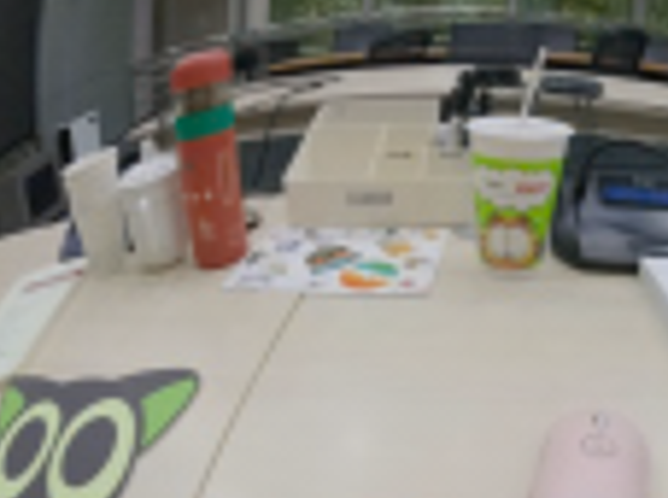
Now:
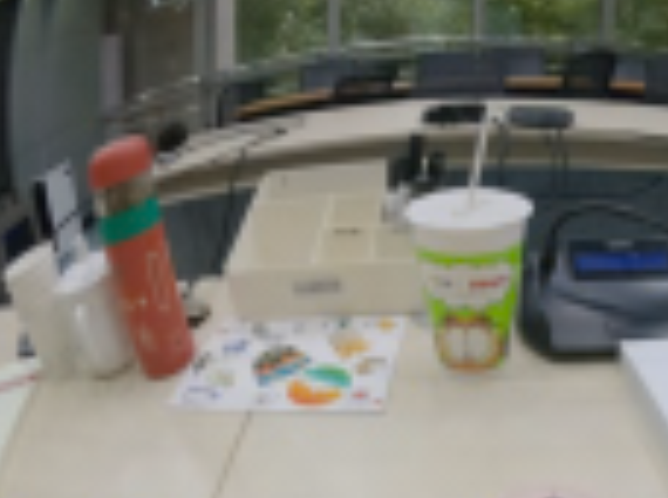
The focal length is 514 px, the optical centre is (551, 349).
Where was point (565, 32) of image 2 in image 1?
[597, 13]
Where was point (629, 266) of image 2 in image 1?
[652, 200]
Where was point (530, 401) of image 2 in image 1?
[559, 297]
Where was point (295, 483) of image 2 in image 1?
[346, 345]
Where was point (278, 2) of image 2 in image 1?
out of view
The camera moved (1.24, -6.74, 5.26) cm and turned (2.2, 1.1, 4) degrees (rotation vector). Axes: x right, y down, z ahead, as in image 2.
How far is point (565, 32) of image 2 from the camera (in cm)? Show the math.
Same point in image 1: (597, 13)
Lens distortion: too large to triangulate
Depth ≈ 438.1 cm
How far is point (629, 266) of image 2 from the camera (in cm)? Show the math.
Same point in image 1: (652, 200)
Lens distortion: too large to triangulate
Depth ≈ 47.8 cm
